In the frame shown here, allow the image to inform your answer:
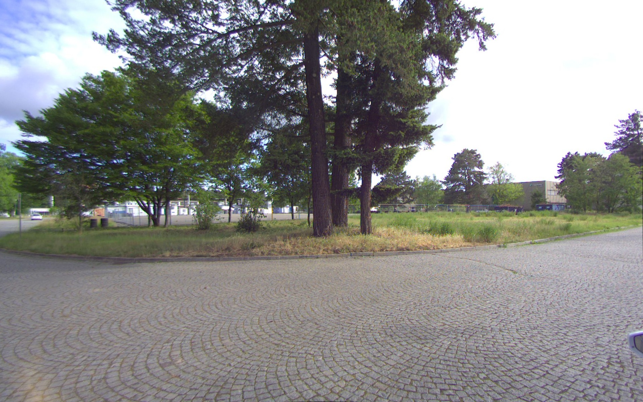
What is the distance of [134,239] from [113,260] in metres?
2.30

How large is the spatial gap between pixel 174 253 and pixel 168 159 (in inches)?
509

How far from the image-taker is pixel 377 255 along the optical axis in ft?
35.9

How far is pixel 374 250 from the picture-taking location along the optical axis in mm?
11714

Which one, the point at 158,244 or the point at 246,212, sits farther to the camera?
the point at 246,212

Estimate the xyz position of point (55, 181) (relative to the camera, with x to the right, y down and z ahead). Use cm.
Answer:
(-1753, -141, 2156)

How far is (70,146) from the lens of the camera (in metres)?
20.9

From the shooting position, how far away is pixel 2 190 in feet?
259

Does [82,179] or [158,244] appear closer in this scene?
[158,244]

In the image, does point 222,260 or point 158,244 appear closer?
point 222,260

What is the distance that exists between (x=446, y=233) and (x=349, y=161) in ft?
17.8

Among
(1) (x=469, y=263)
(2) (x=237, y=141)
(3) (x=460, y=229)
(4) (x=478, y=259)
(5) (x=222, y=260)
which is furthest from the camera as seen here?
(2) (x=237, y=141)

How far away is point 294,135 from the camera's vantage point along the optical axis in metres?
17.2

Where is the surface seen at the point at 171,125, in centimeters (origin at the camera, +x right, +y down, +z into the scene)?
(-1178, -579, 2546)

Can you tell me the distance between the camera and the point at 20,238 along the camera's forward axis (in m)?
15.2

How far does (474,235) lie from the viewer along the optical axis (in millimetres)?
14804

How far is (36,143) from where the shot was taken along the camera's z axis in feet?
69.2

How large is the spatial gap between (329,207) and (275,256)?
305cm

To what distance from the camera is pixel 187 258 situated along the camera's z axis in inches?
425

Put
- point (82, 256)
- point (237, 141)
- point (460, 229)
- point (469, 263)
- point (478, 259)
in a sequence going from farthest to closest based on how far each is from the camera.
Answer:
point (237, 141), point (460, 229), point (82, 256), point (478, 259), point (469, 263)

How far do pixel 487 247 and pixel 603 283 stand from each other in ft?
20.5

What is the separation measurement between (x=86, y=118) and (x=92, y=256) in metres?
15.7

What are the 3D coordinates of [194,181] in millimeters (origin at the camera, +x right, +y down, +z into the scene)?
(-10733, -1745, 27272)
